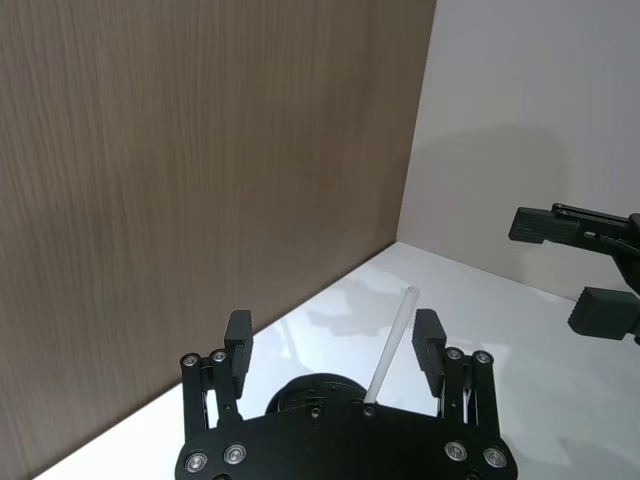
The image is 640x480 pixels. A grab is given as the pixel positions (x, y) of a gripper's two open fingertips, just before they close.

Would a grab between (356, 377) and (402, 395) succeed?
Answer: Yes

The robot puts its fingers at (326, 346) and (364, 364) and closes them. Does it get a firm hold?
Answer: No

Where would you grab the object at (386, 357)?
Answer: [[360, 381], [396, 394]]

